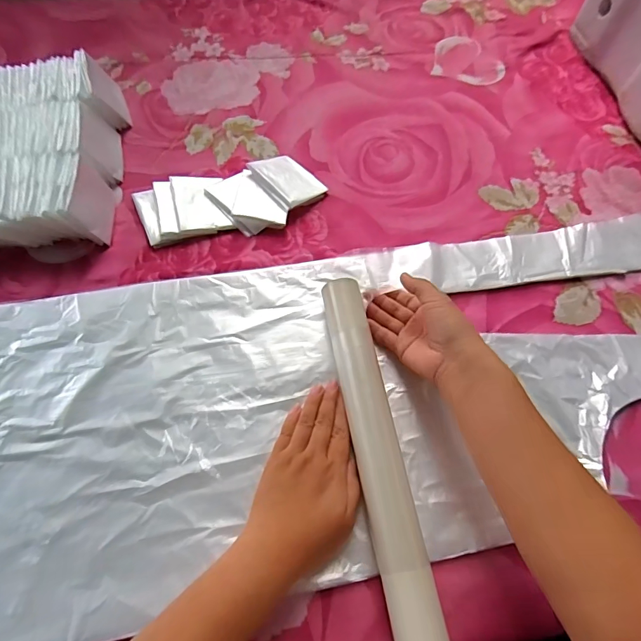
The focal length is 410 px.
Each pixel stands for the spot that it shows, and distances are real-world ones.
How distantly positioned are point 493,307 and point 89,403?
1.390ft

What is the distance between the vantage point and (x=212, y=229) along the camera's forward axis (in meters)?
0.473

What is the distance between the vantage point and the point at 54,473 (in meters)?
0.353

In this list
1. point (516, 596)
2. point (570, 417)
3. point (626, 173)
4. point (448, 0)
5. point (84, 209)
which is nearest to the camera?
point (516, 596)

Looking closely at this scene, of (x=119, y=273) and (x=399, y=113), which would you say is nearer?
(x=119, y=273)

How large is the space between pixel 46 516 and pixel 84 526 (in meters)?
0.031

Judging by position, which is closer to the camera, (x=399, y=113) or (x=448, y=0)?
(x=399, y=113)

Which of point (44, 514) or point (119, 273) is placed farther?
point (119, 273)

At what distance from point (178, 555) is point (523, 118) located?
67.8 centimetres

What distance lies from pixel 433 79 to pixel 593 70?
0.816ft

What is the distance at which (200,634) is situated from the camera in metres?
0.254

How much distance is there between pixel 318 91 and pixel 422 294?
390 millimetres

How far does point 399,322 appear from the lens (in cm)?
41.5

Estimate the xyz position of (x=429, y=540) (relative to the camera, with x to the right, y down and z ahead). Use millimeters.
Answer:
(91, 182, 338)

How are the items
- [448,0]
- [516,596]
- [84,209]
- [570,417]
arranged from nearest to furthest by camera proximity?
[516,596] → [570,417] → [84,209] → [448,0]

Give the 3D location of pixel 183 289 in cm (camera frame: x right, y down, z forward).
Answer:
(-14.7, -3.4, 43.7)

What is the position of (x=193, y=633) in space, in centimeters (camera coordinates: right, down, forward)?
(-7.9, 19.5, 25.4)

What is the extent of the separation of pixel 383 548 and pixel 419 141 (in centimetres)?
49.4

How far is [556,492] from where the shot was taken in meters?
0.279

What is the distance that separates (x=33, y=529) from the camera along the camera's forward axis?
33.0 centimetres

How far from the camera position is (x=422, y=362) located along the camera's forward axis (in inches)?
14.35

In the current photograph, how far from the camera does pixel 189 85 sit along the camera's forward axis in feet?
1.937

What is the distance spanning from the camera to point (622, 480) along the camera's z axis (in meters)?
0.374
